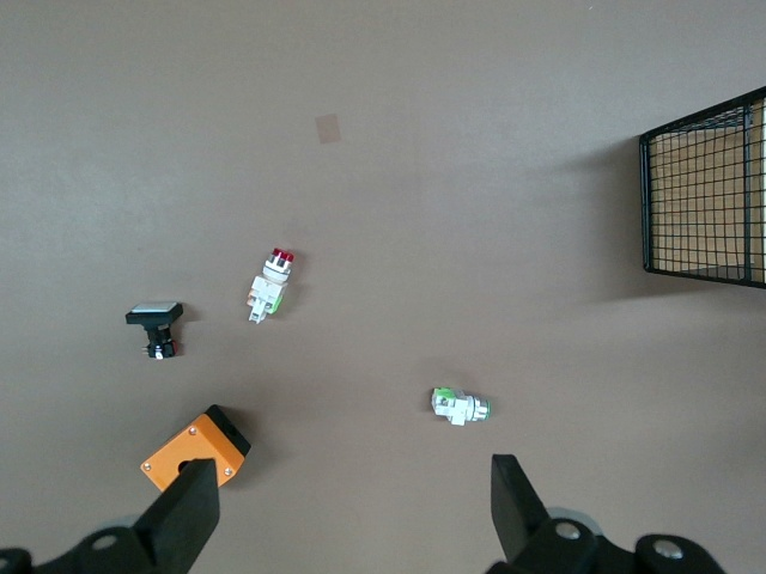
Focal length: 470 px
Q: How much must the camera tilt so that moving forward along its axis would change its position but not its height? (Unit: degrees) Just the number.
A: 82
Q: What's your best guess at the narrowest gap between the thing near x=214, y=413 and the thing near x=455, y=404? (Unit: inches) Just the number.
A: 9
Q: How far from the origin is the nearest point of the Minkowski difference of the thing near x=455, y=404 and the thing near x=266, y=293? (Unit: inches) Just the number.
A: 8
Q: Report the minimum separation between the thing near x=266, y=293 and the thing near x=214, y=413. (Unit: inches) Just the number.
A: 5
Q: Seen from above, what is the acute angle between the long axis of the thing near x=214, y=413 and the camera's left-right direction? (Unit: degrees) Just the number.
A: 50
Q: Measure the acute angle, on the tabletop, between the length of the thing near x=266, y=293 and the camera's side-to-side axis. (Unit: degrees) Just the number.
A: 71
